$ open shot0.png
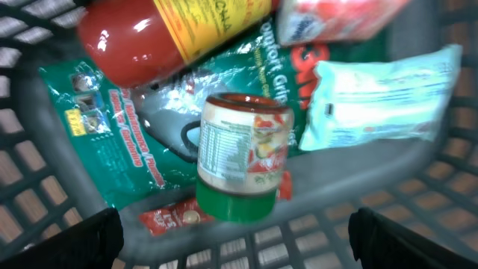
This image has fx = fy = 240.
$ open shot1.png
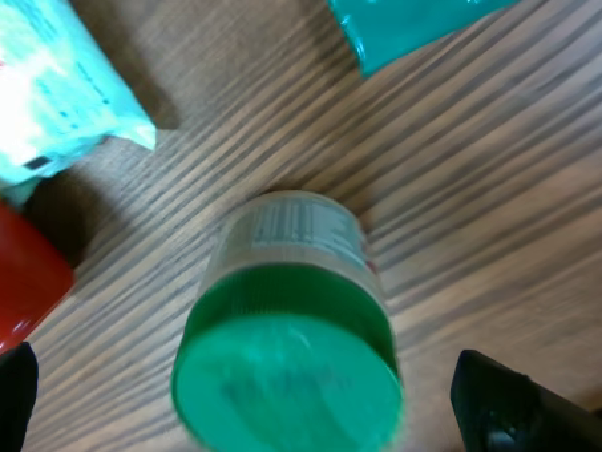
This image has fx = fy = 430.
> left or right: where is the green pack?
Right.
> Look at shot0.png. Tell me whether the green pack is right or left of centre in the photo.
Left.
